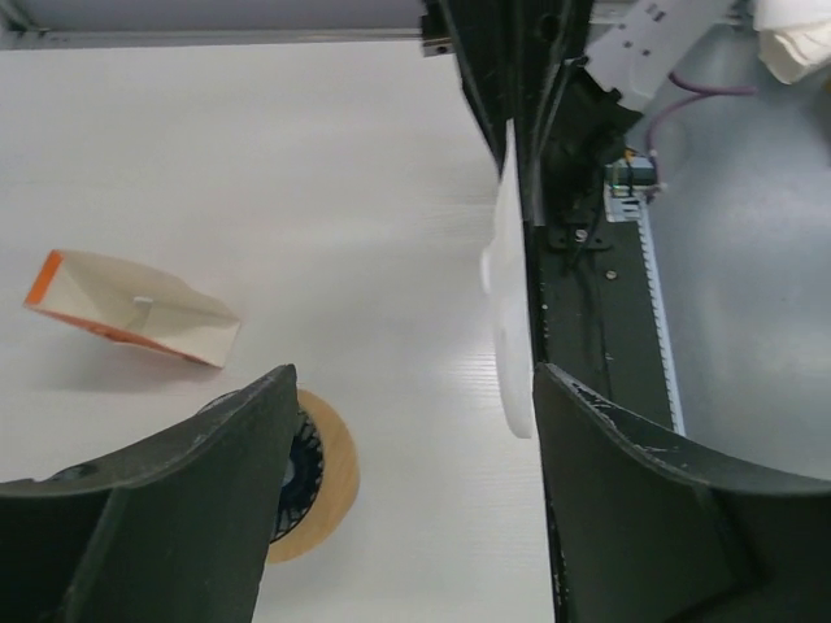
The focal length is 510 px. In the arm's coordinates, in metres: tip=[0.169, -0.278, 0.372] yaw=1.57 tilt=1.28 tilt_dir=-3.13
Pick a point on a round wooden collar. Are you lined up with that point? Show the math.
Round wooden collar: pixel (342, 476)
Going straight down, the gripper lands at: (432, 480)
Error right in the picture ≈ -0.062 m
Error up in the picture ≈ -0.009 m
Picture right, in the arm's axes = (cos(yaw), sin(yaw)) = (cos(1.57), sin(1.57)) = (0.001, 1.000)
Picture up, in the arm's axes = (-sin(yaw), cos(yaw)) = (-1.000, 0.001)
Move = error right × picture right + error up × picture up = -0.062 × (0.001, 1.000) + (-0.009) × (-1.000, 0.001) = (0.009, -0.062) m
New position = tip + move = (0.169, -0.278) + (0.009, -0.062) = (0.178, -0.340) m
Length of the move = √(0.009² + (-0.062)²) = 0.063 m
Lined up (within 0.02 m)? 0.063 ≥ 0.02, so no
